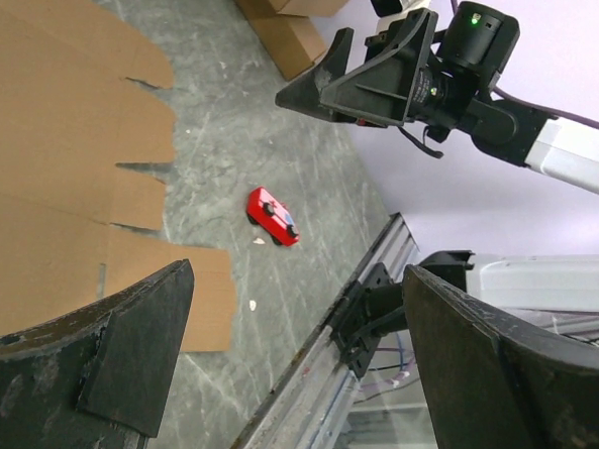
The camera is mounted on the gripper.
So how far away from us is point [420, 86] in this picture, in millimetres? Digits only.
377
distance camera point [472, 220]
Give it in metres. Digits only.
0.737
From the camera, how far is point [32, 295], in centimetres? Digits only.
23.7
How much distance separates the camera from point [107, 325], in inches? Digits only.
3.4
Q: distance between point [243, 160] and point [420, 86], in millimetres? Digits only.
201
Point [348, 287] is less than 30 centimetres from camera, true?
Nope
